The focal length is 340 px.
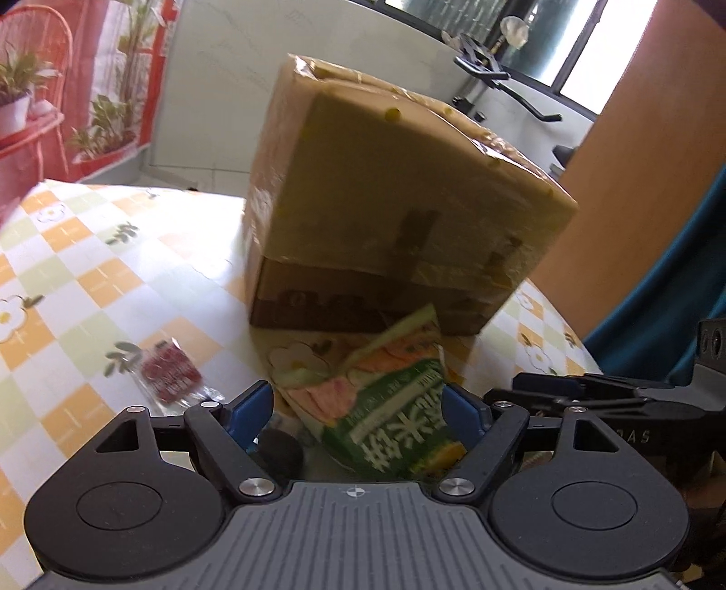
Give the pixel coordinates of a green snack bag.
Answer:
(386, 409)

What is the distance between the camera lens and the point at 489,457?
6.8cm

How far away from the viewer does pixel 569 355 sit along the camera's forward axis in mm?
507

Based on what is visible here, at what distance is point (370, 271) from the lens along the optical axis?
10.99 inches

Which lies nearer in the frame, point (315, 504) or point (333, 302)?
point (315, 504)

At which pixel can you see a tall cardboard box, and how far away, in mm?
[390,213], 242 mm

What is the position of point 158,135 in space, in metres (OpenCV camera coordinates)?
(-0.955, -0.790, 1.254)

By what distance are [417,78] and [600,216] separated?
4.520ft

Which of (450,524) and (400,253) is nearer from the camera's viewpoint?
(450,524)

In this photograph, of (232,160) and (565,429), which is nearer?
(565,429)

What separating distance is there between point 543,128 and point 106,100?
170.8 centimetres

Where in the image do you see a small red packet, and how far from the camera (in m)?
(170, 372), 0.241 m

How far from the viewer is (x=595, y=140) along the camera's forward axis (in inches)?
21.30

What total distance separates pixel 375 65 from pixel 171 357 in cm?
167.8

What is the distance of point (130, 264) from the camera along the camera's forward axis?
294mm

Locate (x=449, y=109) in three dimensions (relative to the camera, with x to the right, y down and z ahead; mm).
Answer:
(118, -257, 388)

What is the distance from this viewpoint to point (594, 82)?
1051 mm

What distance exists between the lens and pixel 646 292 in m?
0.460

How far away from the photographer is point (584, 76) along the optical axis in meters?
1.089

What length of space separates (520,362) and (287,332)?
322 millimetres
